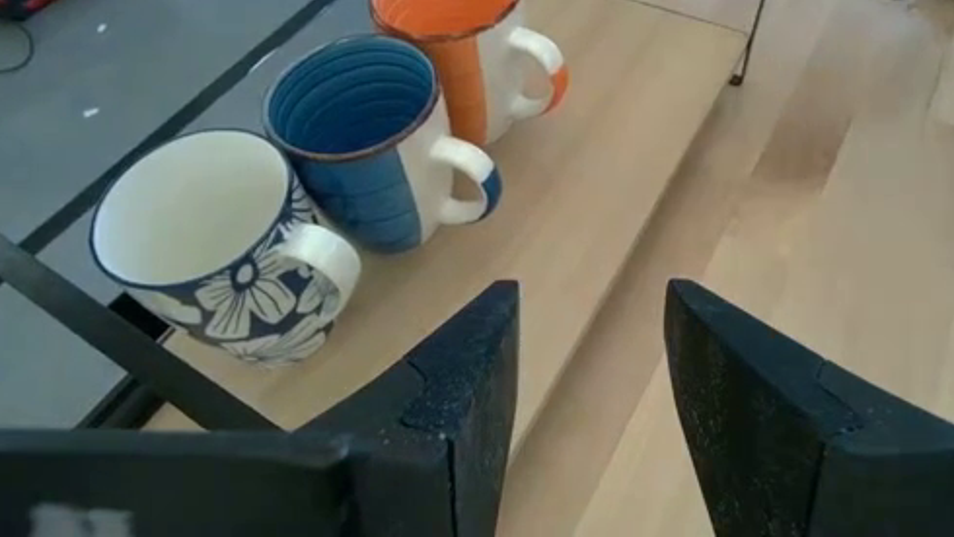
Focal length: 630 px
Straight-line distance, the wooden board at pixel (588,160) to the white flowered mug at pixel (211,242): 22 cm.
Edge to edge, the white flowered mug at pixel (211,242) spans 8 cm.
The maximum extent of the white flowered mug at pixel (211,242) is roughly 12 cm.
